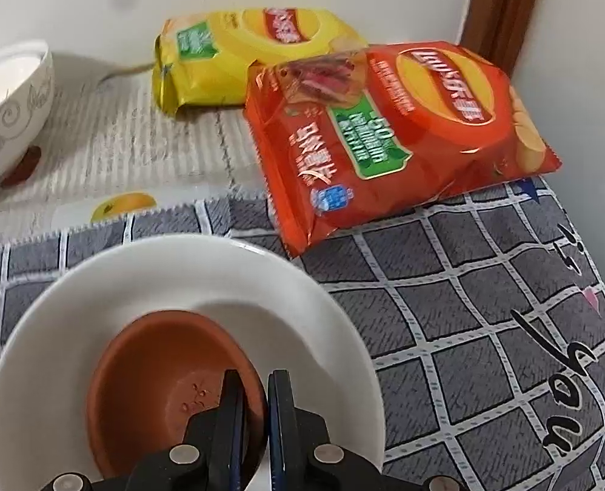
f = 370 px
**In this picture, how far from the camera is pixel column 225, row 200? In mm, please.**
~192 mm

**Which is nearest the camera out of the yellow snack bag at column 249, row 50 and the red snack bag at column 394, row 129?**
The red snack bag

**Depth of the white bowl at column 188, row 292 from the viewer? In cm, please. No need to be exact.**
~13 cm

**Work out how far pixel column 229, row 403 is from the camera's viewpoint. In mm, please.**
~93 mm

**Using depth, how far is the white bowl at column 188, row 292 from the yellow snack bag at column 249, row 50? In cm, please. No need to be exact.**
~19 cm

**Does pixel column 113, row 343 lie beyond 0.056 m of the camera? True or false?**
True

